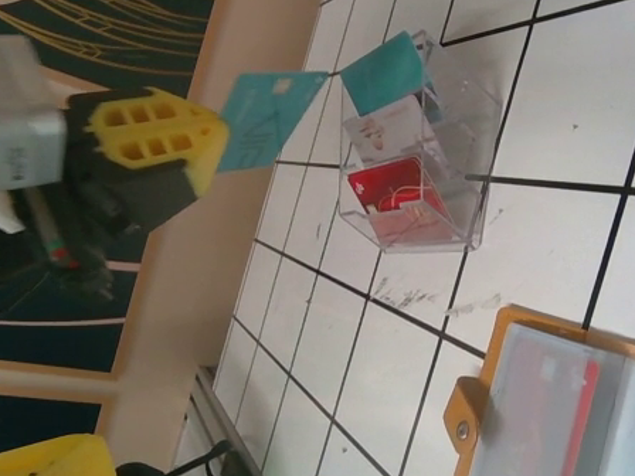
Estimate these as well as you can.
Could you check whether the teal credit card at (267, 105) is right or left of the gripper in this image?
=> left
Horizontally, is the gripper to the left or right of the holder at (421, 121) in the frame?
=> left
